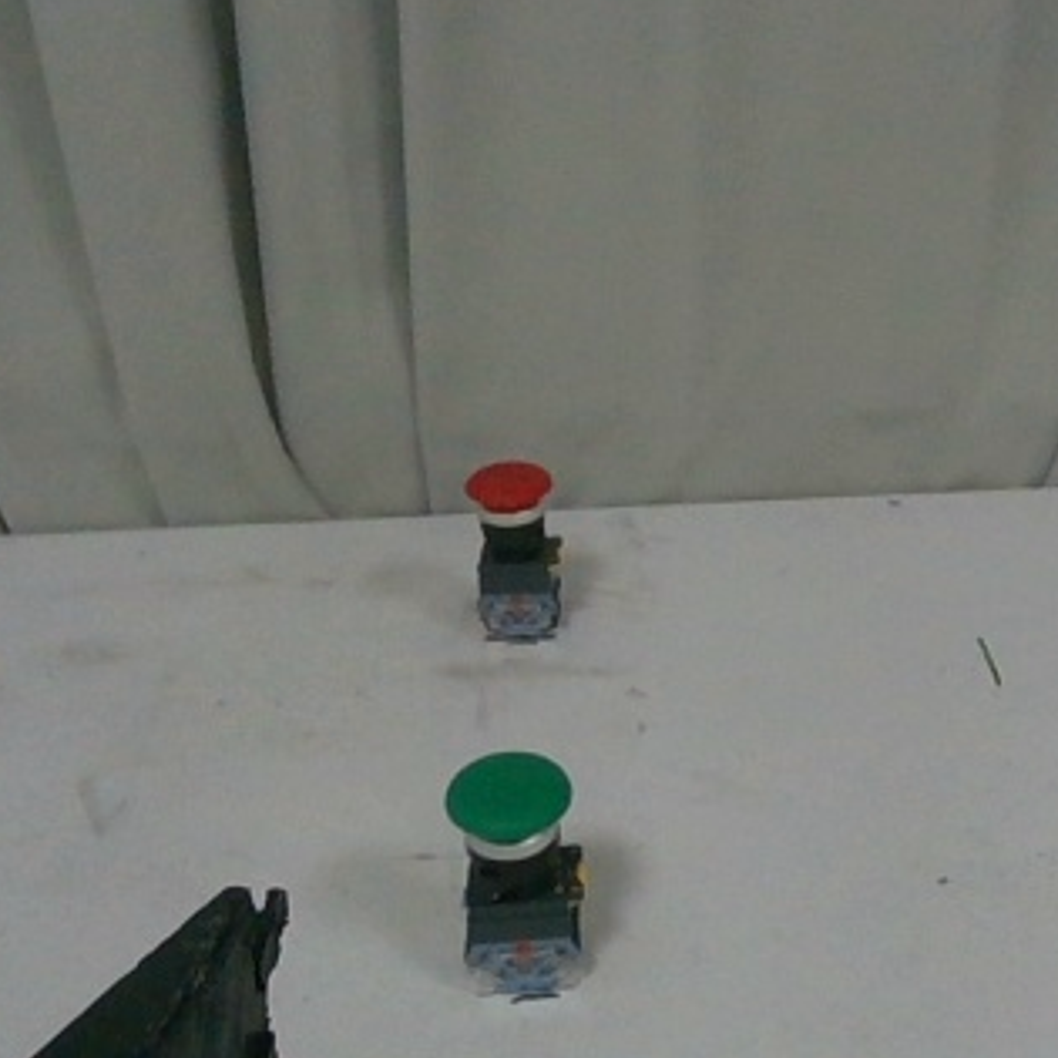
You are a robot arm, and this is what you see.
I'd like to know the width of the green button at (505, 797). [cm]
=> 4
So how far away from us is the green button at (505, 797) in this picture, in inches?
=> 16
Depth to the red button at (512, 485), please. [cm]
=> 59
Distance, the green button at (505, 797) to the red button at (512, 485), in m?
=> 0.21
